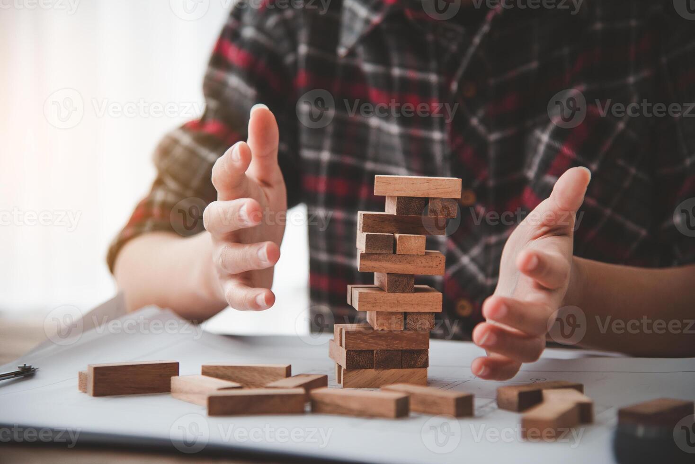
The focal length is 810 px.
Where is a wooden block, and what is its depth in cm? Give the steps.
Pixel: (256, 401)
Edge pixels: (208, 403), (306, 399)
Apparent size = √((306 - 208)² + (403 - 399)²) = 98 px
True size ≈ 6.1 cm
Depth = focal length · true size / apparent size = 810 · 6.1 / 98 = 50.4 cm
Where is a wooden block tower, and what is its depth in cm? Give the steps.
Pixel: (396, 284)
Edge pixels: (372, 386), (420, 178)
Apparent size = √((420 - 372)² + (386 - 178)²) = 213 px
True size ≈ 15.0 cm
Depth = focal length · true size / apparent size = 810 · 15.0 / 213 = 57.0 cm
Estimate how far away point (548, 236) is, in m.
0.597
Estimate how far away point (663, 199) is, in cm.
83.4
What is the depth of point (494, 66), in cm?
83.3
